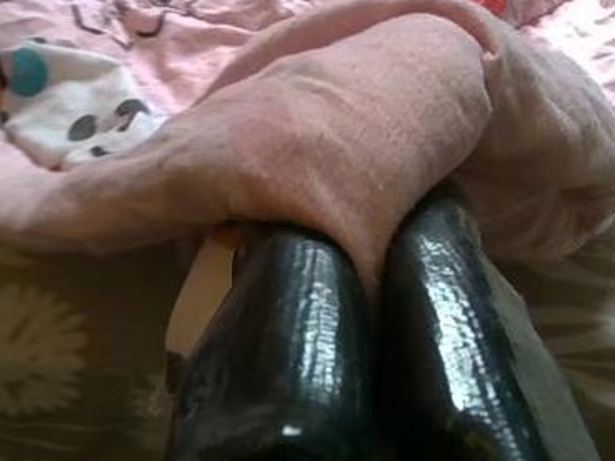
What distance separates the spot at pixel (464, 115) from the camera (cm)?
8.7 centimeters
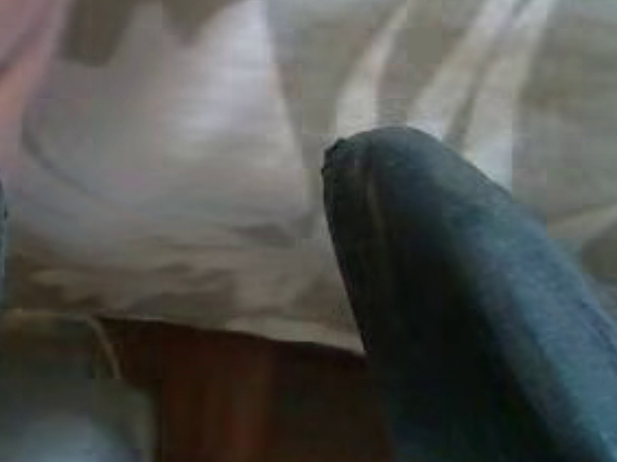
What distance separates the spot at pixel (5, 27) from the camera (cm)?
12.7 centimeters
